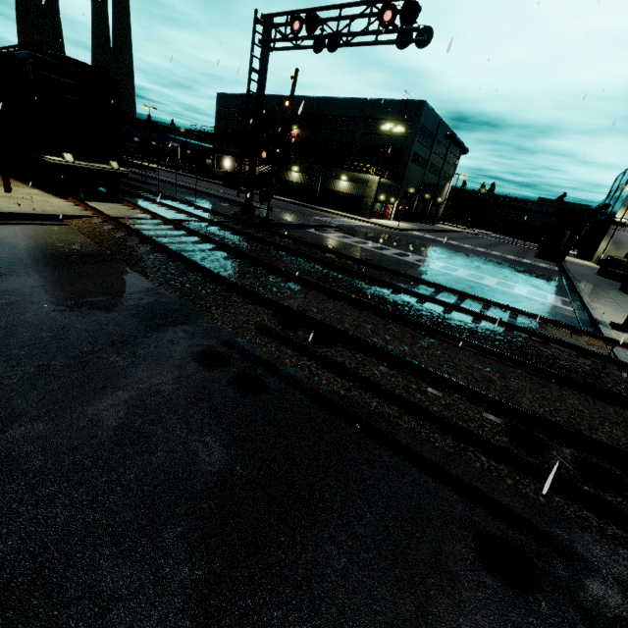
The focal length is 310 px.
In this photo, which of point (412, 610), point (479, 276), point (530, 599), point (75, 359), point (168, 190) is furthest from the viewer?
point (168, 190)

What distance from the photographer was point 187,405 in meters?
3.81

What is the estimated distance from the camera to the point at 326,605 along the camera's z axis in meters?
2.25

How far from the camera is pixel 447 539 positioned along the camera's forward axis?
2885 mm

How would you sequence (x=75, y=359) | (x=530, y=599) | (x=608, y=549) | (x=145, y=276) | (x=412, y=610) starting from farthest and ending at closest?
(x=145, y=276)
(x=75, y=359)
(x=608, y=549)
(x=530, y=599)
(x=412, y=610)

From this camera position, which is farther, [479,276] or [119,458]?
[479,276]

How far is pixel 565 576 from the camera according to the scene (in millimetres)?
2779

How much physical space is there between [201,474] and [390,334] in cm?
473

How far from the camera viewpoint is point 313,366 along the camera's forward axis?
5086 mm

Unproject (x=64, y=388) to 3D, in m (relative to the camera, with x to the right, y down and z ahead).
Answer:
(-2.93, 0.87, 3.68)

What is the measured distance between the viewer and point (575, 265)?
1346 inches

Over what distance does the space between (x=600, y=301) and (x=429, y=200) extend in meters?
45.3

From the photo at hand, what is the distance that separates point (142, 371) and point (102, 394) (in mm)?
592

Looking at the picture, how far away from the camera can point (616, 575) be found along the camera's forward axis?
9.45 ft

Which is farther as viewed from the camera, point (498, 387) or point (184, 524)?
point (498, 387)

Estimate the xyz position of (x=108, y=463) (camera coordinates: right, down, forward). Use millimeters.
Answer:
(-1913, 1392, 2922)

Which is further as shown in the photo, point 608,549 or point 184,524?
point 608,549

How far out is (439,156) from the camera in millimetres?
51312

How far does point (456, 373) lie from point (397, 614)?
4.00 meters

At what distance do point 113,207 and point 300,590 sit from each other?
15.2 meters

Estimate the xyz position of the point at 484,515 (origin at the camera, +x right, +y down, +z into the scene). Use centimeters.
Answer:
(173, 205, 319)

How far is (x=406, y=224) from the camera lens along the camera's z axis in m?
44.3

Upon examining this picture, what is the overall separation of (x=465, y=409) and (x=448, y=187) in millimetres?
67138
